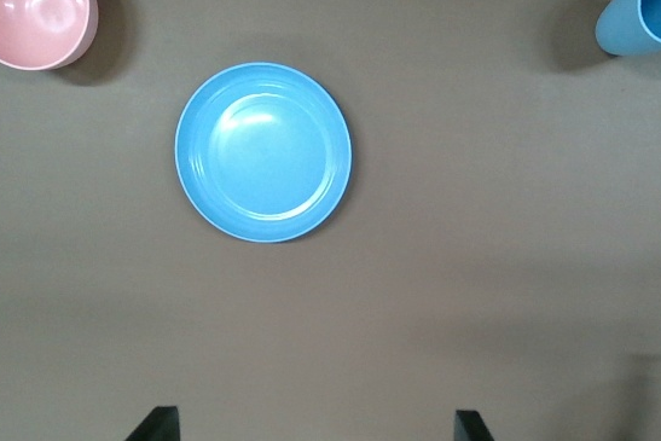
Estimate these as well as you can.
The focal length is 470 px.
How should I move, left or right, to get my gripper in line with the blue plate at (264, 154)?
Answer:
left
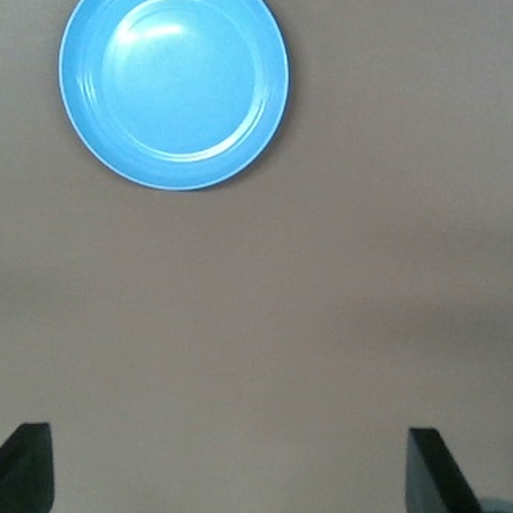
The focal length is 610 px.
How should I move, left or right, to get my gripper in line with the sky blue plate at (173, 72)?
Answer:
left
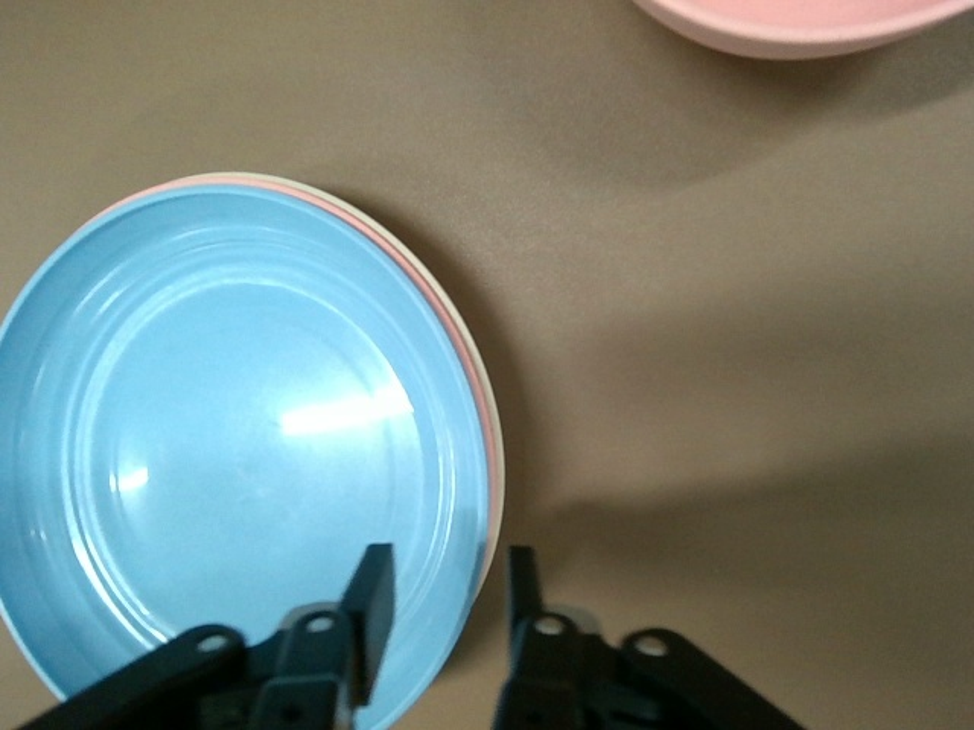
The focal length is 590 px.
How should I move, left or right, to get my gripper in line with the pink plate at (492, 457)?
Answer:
right
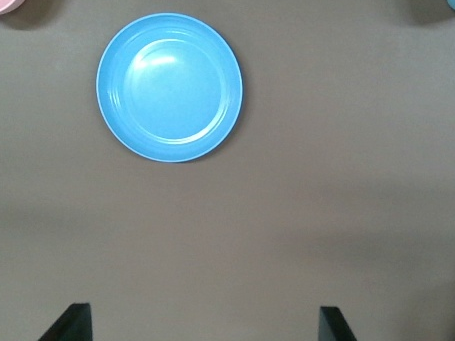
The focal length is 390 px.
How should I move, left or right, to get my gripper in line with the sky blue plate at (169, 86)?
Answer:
left
